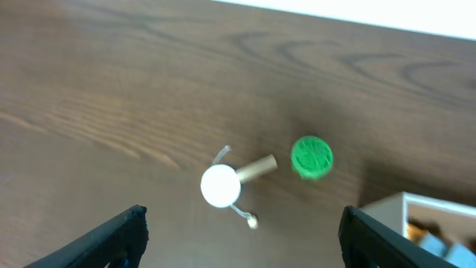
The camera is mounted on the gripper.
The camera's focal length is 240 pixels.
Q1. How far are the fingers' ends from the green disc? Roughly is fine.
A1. 9 inches

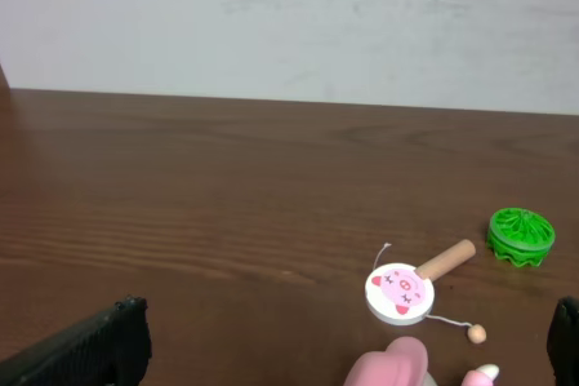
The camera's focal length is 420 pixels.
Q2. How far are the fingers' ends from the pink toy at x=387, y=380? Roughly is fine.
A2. 5 inches

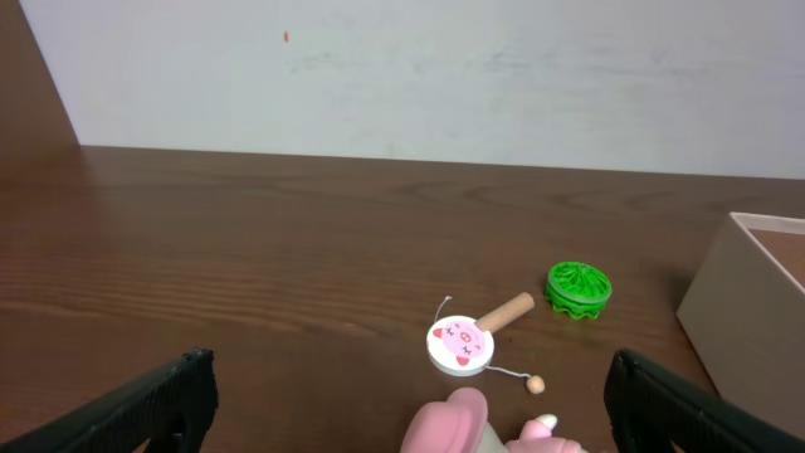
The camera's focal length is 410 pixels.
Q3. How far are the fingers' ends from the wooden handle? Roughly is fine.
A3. 10 inches

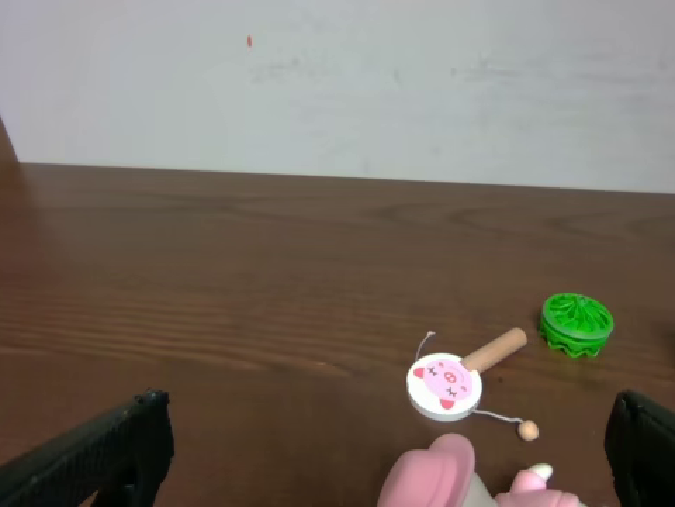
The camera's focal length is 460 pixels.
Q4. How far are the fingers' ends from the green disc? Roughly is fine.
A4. 11 inches

